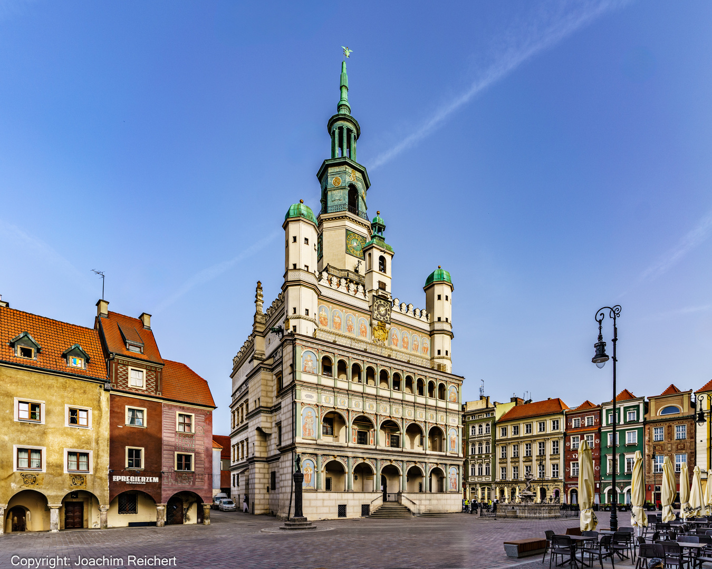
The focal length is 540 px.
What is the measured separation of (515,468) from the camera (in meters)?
76.5

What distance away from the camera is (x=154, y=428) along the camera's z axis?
109 ft

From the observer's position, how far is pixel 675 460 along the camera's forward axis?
60250 millimetres

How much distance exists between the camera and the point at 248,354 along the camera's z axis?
58656 mm

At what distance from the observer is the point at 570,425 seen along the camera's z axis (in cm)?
7175

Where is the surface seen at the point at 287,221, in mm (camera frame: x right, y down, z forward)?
(-6068, -5599, 48000)

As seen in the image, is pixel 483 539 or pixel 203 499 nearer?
pixel 483 539

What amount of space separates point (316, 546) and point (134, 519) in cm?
1556

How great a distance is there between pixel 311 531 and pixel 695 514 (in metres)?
22.7

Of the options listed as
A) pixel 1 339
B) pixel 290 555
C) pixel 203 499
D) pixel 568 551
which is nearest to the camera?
pixel 568 551

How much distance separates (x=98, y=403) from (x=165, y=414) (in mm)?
4267

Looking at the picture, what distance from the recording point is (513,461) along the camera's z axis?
7681cm

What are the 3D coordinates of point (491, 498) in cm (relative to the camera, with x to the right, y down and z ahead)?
(1956, 3100, 7812)

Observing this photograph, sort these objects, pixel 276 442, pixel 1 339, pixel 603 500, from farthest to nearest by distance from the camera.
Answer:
1. pixel 603 500
2. pixel 276 442
3. pixel 1 339

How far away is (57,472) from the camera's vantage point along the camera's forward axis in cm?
2855

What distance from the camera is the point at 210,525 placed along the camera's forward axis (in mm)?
34469

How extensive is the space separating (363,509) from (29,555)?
29.2 metres

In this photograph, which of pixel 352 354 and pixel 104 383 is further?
pixel 352 354

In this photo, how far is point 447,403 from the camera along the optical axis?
178 feet

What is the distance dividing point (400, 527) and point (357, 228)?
32.6 m

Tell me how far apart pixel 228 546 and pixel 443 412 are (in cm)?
3448

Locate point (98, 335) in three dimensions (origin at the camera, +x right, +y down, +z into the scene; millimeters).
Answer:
(-16255, 3251, 34156)

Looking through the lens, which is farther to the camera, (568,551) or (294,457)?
(294,457)
